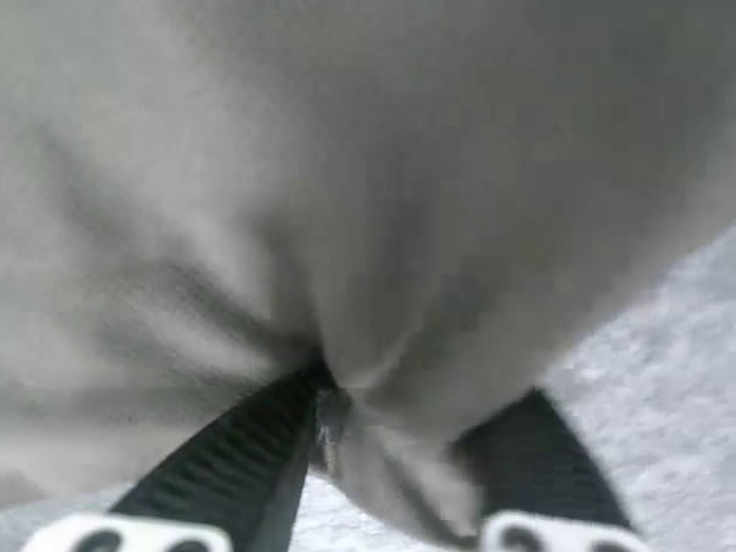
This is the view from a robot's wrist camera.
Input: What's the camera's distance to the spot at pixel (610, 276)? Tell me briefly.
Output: Close to 9.9 cm.
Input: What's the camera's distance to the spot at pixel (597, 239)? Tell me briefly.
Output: Close to 9.7 cm.
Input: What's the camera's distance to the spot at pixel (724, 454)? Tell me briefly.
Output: Close to 14.1 cm.
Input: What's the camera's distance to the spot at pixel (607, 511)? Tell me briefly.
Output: Close to 8.0 cm.
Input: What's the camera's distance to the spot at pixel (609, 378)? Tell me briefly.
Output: Close to 11.9 cm.
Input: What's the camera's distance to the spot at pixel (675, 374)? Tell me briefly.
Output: Close to 11.9 cm.
